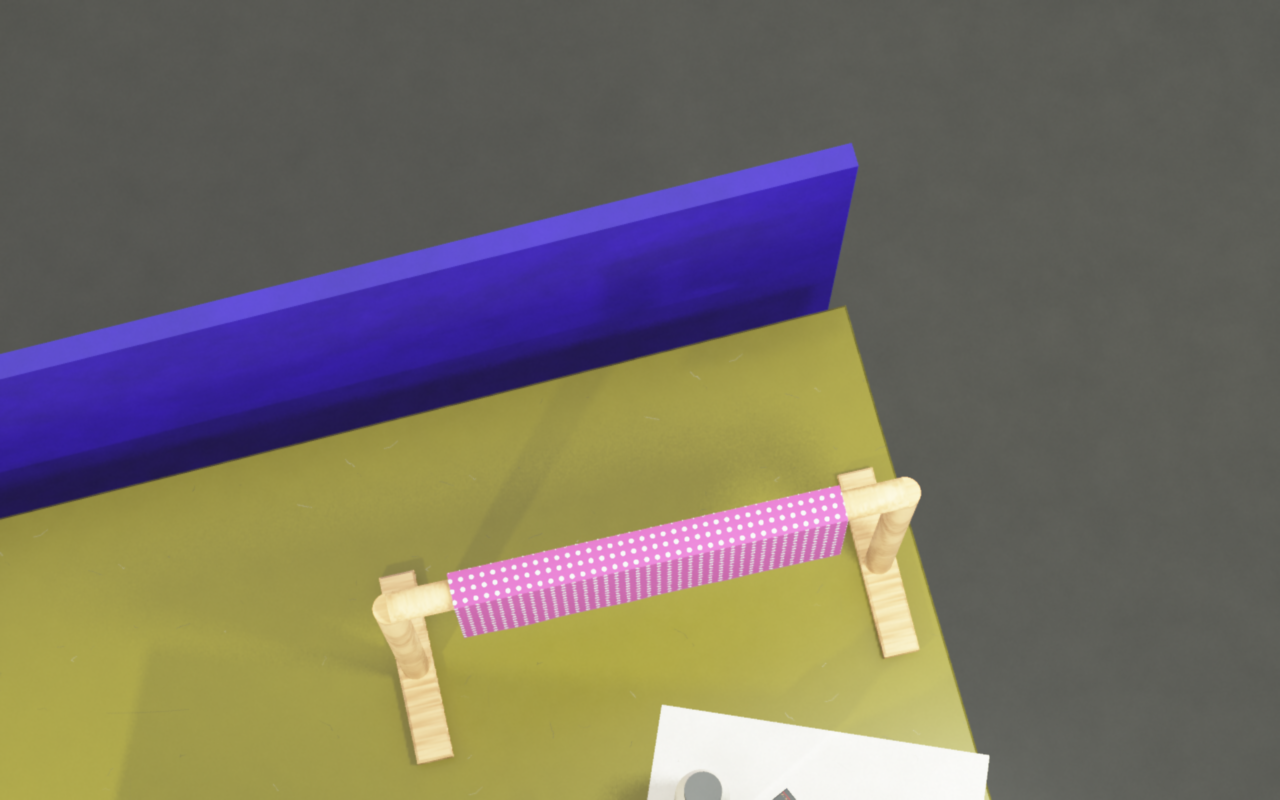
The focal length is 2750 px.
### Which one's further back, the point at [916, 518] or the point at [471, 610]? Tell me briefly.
The point at [916, 518] is farther.

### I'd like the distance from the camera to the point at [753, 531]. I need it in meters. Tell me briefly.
Estimated at 2.05 metres.

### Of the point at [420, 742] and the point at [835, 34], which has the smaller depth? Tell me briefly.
The point at [420, 742] is closer.

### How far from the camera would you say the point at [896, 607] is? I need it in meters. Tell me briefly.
It's about 2.30 metres away.

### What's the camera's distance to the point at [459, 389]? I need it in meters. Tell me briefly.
Close to 2.51 metres.

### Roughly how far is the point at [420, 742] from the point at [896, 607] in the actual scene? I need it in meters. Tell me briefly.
Close to 0.41 metres.

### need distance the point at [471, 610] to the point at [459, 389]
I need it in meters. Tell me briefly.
Somewhere around 0.49 metres.

